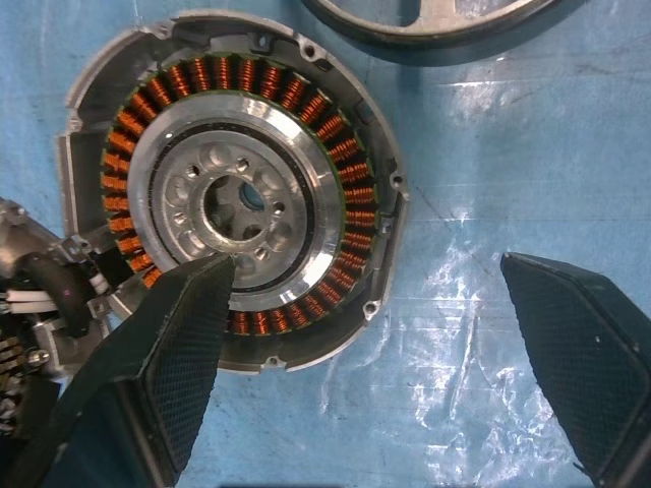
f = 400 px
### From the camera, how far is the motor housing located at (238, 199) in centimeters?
11.5

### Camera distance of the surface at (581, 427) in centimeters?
7.3

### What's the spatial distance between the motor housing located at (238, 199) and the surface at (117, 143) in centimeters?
3.5

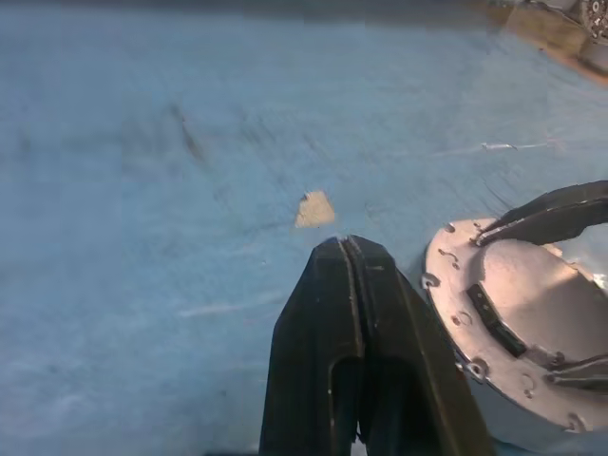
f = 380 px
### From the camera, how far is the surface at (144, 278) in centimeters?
16.3

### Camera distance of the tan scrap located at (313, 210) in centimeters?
21.8

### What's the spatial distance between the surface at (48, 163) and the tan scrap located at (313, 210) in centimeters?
14.3

